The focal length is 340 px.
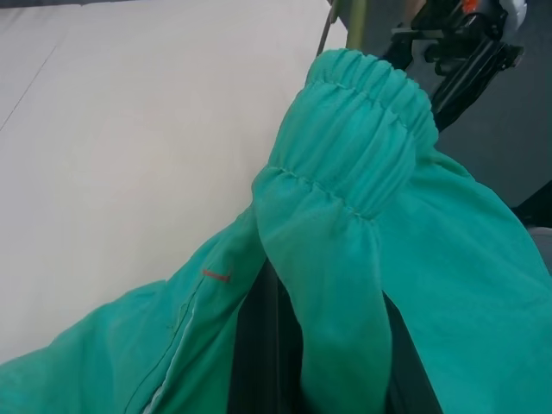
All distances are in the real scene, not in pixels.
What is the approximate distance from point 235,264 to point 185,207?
0.175 metres

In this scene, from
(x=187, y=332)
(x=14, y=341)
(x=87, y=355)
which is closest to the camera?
(x=187, y=332)

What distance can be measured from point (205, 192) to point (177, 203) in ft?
0.073

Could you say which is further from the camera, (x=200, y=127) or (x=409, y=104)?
(x=200, y=127)

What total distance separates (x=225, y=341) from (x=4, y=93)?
0.422 metres

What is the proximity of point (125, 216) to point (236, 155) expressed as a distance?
9.9 centimetres

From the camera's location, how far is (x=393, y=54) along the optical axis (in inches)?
9.85

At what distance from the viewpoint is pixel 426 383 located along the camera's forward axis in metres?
0.058

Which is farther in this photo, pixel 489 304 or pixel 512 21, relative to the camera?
pixel 512 21

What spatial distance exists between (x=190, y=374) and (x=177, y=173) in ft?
0.673

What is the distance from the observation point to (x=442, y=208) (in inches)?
4.92

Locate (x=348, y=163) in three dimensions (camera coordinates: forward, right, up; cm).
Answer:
(6.4, 1.4, 0.8)

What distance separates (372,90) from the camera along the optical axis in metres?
0.069

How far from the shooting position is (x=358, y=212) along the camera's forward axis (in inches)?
2.46

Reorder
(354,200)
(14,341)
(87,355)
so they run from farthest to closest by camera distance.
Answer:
(14,341), (87,355), (354,200)

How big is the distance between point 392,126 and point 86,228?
0.234 metres

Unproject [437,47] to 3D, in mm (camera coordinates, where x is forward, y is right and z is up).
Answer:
(230, 111, 111)

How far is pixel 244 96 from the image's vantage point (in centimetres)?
34.2

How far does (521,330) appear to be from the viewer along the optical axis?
4.21 inches

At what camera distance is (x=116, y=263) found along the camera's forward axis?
220 mm

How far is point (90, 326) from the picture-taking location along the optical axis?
145mm

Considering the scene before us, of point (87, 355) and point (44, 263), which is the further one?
point (44, 263)

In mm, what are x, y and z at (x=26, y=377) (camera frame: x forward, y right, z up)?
(137, -102, -69)
